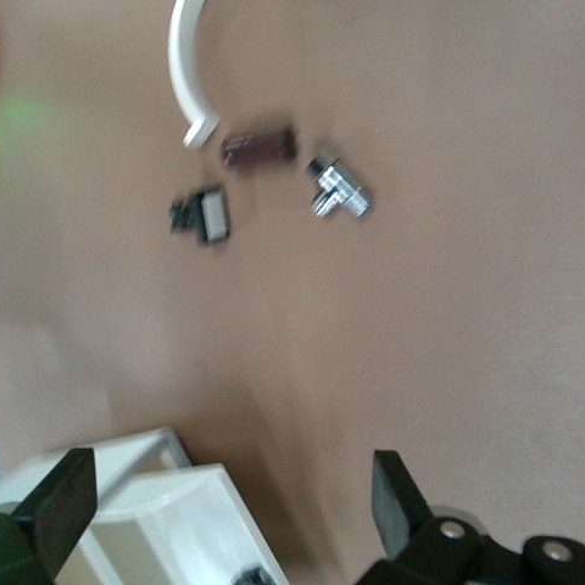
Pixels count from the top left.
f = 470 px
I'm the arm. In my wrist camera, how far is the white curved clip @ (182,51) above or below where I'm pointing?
up by 25.3 cm
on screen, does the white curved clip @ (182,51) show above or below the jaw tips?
above
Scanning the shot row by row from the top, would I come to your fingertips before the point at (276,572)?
yes
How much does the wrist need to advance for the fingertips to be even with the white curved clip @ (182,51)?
about 26.6 cm
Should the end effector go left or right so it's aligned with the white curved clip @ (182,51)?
left
